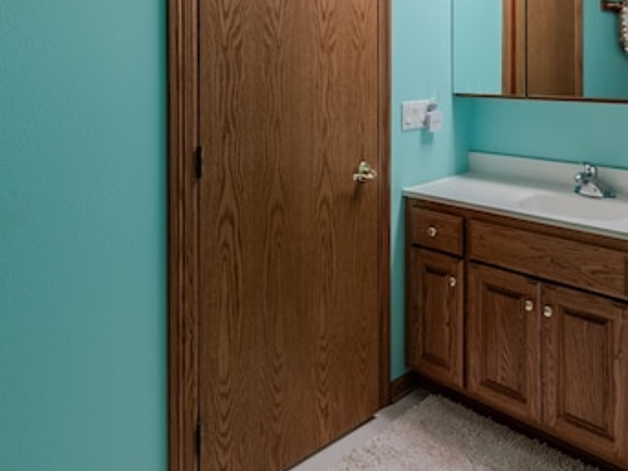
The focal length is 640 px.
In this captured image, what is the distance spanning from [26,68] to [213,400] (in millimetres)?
1061

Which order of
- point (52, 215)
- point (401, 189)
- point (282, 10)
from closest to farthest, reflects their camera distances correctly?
point (52, 215) → point (282, 10) → point (401, 189)

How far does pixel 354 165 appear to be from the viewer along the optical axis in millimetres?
2323

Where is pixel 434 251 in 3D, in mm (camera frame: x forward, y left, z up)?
(2454, -469, -63)

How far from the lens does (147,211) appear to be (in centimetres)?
183

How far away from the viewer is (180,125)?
72.1 inches

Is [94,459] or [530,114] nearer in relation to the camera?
[94,459]

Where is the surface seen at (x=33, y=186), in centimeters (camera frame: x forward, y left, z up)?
(162, 65, 12)

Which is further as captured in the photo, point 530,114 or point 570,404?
point 530,114

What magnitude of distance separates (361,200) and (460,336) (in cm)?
63

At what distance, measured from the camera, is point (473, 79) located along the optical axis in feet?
8.55

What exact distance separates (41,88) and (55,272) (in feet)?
1.45

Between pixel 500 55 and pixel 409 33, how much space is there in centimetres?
40

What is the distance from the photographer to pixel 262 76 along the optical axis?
1996 millimetres

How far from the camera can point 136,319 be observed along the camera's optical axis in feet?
6.11

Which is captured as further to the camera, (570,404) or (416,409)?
(416,409)

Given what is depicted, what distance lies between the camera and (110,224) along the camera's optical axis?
1768 mm

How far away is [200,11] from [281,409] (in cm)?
128

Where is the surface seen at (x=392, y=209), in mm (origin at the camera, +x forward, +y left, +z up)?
(2496, -311, 102)

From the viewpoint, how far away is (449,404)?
2587 mm

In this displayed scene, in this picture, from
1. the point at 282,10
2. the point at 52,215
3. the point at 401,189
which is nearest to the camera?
the point at 52,215

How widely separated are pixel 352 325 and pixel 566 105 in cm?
121

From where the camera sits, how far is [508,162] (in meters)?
2.68
